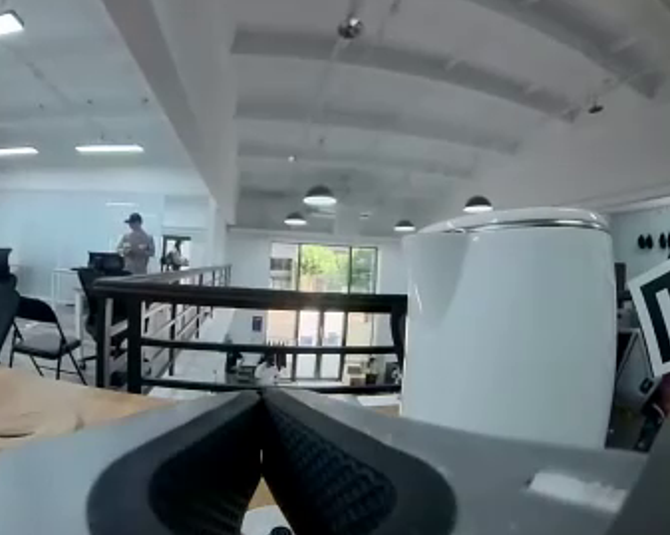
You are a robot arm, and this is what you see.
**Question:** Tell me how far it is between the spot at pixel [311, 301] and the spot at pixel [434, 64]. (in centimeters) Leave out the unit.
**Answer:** 397

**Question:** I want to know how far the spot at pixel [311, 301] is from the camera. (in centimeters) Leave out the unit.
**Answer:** 124

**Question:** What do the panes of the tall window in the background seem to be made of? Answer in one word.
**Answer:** Glass

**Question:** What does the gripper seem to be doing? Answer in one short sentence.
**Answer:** Its fingertips are together near a white, rounded container, but the exact task isn't clear.

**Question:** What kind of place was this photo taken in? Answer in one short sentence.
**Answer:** It was taken on the upper level of a bright, open indoor workspace with white walls.

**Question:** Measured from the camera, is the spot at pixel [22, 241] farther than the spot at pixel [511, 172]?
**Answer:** No.

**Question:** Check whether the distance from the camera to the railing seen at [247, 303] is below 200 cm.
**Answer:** Yes.

